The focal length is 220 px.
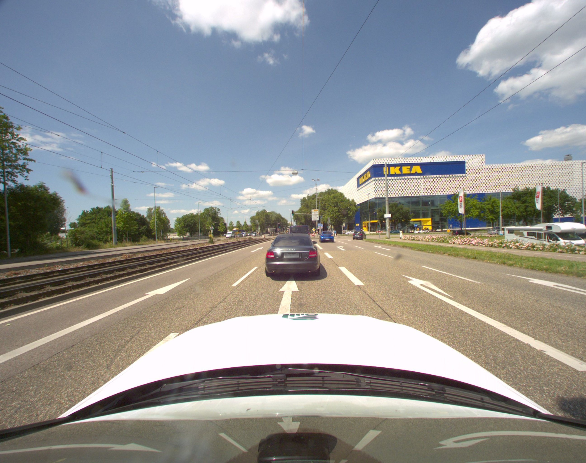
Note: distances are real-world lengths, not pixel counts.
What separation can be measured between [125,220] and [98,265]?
32.1 meters

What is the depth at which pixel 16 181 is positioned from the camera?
19.8m

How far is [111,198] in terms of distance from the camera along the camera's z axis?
3451 centimetres

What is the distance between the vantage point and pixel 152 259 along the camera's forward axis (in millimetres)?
13846

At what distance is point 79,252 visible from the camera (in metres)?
24.8

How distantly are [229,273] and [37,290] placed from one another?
5954mm

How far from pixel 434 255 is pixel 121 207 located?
152 feet

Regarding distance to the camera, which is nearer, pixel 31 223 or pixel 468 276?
pixel 468 276

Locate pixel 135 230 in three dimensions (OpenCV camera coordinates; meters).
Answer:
(-57.11, 0.27, 77.42)

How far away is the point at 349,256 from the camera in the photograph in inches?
505

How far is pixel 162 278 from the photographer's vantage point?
7.44m

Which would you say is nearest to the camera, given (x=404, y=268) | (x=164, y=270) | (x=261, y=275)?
(x=261, y=275)

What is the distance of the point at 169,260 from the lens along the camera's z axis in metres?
14.2

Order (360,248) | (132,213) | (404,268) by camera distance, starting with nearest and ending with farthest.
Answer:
(404,268) → (360,248) → (132,213)

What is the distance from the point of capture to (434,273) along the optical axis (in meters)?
7.44

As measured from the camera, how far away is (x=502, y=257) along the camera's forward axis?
9669 mm

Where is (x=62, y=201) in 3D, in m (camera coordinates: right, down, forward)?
(-26.52, -3.18, 24.83)

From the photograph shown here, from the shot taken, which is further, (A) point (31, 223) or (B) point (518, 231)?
(B) point (518, 231)

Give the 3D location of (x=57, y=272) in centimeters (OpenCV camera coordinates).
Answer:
(-1136, 198, 1038)

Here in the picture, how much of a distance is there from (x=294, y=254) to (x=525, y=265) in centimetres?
879

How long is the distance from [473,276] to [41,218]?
119 ft

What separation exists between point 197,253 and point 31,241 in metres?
20.0

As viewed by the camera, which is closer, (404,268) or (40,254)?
(404,268)
